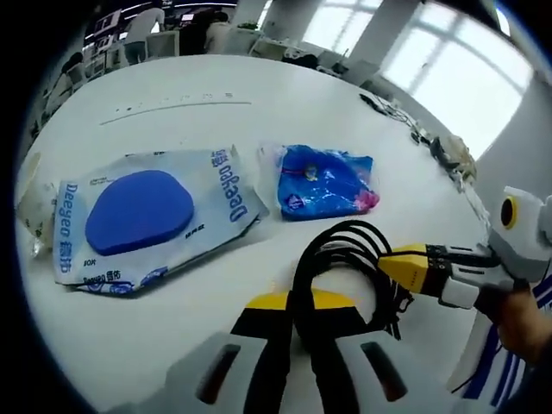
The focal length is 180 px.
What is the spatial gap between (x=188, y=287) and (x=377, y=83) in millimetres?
2666

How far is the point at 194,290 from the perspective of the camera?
0.11 meters

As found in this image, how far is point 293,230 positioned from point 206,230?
7.6 cm

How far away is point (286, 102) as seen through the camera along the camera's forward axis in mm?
332

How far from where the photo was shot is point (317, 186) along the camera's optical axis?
0.20 metres

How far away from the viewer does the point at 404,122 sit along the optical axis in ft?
2.55

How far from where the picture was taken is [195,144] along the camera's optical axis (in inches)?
7.19

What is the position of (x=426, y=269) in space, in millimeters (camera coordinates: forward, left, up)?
(109, -102, -43)

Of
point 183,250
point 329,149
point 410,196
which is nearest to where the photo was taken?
point 183,250

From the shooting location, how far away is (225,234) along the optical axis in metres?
0.13

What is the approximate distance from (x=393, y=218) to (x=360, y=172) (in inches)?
3.28

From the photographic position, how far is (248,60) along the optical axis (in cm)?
52.0

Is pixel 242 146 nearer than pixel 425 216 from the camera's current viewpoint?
Yes

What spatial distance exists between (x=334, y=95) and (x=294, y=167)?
500 millimetres

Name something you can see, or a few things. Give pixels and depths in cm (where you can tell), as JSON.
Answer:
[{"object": "white desk", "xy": [172, 95], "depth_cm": 23.3}, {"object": "pouch", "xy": [147, 216], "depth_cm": 10.9}, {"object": "coiled black cable", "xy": [345, 259]}, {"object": "blue bag", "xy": [326, 183], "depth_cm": 20.2}]

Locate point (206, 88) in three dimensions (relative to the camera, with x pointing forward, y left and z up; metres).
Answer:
(0.277, 0.179, 0.255)

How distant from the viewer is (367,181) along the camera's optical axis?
216 millimetres

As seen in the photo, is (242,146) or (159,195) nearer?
(159,195)
